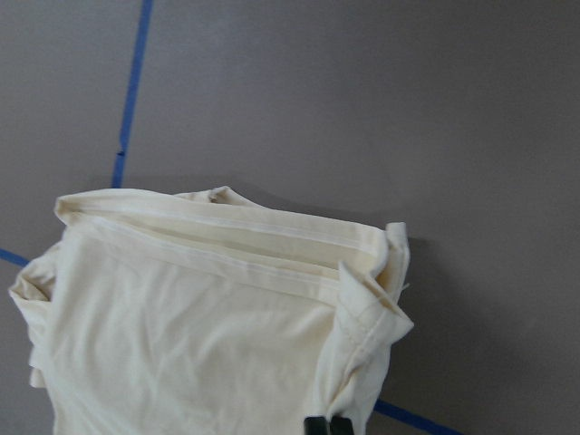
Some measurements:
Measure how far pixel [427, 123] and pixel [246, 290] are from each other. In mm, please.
Approximately 177 mm.
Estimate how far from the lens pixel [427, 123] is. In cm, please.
Close to 30.0 cm.
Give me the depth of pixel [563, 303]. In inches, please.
11.1 in.
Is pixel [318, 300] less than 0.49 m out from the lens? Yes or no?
yes
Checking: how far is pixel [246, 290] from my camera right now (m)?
The camera is 0.300 m from pixel [246, 290].
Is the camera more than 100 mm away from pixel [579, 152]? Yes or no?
yes
